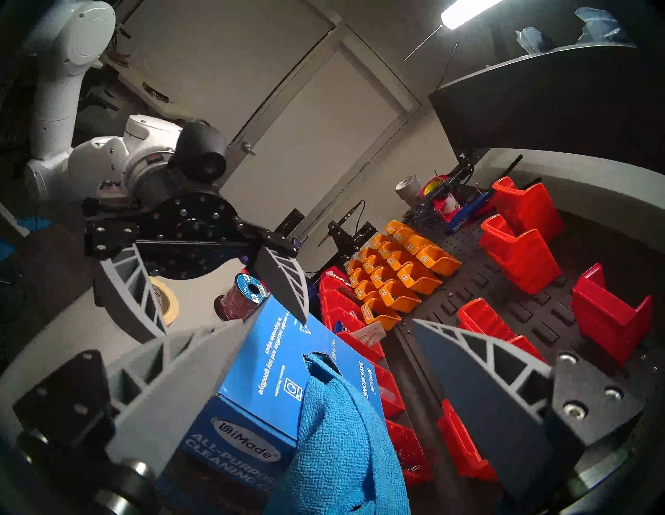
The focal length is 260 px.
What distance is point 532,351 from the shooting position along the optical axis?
1.050 ft

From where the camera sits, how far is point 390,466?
0.156 metres

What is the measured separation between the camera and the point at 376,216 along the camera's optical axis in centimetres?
200.7

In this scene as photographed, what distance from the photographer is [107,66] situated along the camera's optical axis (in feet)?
4.581

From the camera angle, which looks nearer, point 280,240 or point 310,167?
point 280,240

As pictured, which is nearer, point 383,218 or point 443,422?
point 443,422

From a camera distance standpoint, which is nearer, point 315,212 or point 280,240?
point 280,240

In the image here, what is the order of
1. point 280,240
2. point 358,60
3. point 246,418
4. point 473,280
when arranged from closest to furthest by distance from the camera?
point 246,418
point 280,240
point 473,280
point 358,60

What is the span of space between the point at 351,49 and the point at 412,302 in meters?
2.404

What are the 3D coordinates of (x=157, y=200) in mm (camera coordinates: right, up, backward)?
(-119, 38, -164)

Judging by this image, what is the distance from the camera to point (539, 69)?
16.95 inches

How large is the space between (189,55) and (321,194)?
1804 mm

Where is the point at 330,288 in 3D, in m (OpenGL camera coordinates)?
(0.009, -0.115, -0.861)

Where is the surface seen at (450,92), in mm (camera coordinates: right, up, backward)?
(423, 564, -791)

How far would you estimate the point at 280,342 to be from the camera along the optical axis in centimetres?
23.5

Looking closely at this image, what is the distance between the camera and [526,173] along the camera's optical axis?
83.4 cm

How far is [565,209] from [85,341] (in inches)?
43.42

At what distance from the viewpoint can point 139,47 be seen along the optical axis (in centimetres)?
181.8

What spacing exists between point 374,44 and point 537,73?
2.237m

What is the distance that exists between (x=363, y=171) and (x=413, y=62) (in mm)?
1155

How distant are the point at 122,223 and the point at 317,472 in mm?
189

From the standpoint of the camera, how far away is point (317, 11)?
1.934 meters

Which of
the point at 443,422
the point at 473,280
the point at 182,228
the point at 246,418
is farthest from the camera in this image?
the point at 473,280
